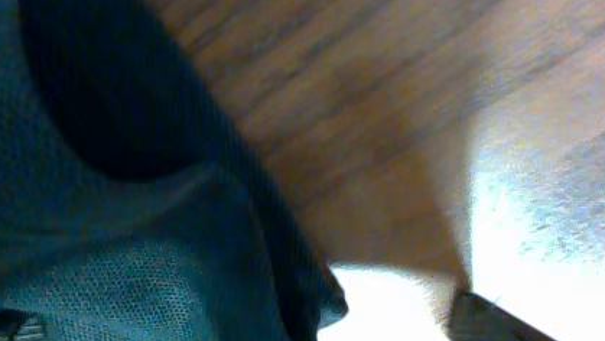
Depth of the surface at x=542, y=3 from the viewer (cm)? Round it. The camera is 8 cm from the surface at x=542, y=3.
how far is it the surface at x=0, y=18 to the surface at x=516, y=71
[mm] Best guess: 80 mm.
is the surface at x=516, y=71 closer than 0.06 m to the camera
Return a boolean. false
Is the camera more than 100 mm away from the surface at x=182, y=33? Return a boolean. false
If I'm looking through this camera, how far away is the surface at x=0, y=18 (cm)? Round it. Its depth is about 6 cm.
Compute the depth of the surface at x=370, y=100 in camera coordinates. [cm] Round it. 8 cm, roughly.
